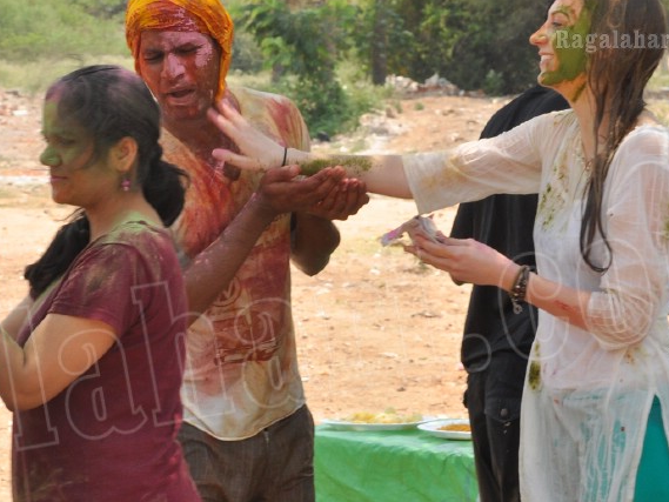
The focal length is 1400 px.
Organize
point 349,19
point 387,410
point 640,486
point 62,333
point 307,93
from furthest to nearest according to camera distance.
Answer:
point 349,19 > point 307,93 > point 387,410 > point 640,486 > point 62,333

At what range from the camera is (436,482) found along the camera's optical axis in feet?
14.3

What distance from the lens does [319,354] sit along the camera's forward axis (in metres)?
10.7

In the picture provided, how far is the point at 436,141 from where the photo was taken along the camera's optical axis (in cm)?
2225

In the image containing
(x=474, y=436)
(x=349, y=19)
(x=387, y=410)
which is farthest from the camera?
(x=349, y=19)

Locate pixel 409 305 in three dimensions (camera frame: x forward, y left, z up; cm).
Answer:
(1224, -65, -46)

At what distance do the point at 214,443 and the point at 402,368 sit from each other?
719cm

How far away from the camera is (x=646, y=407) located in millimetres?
2980

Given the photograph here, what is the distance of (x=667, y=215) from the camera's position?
2.93 meters

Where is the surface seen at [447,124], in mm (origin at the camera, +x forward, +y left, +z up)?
(23488, -1874, 2119)

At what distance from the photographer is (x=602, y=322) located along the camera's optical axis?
2.93m

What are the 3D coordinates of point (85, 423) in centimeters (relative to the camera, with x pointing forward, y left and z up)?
(249, 44, -31)

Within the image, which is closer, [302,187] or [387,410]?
[302,187]

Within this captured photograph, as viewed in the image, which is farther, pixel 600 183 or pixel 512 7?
pixel 512 7

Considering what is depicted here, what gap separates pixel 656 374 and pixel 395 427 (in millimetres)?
1824

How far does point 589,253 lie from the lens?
3.00 metres

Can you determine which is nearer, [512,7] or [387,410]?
[387,410]

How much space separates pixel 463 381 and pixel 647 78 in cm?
672

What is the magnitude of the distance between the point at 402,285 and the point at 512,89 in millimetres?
17153

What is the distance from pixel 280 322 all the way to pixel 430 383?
22.0ft

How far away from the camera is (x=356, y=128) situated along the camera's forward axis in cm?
2243

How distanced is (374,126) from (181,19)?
19739 mm

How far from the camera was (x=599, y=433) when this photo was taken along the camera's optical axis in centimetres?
301
